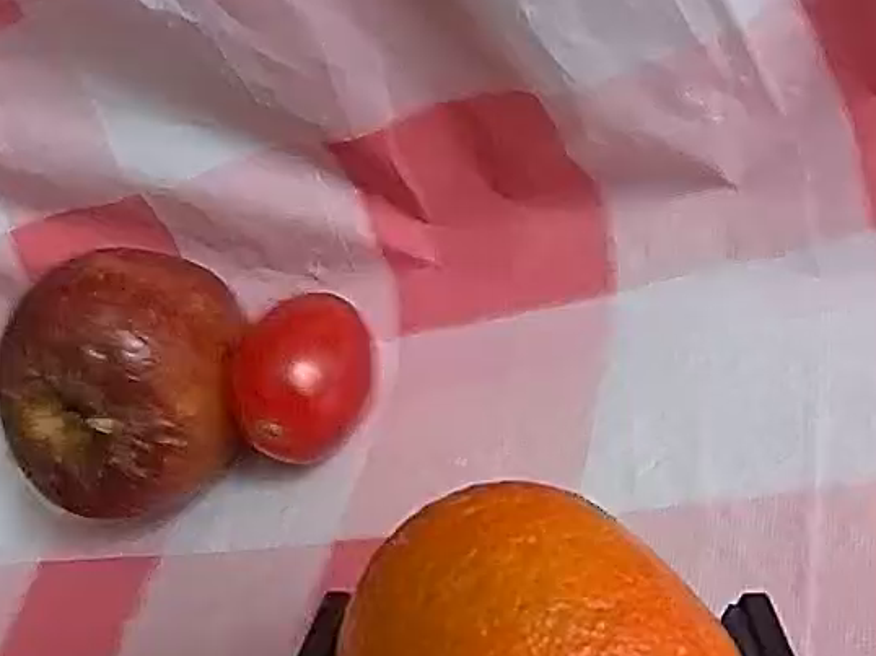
is the tomato thinner than 1 centimetre across
Answer yes or no. -> No
distance camera the tomato -> About 21.1 centimetres
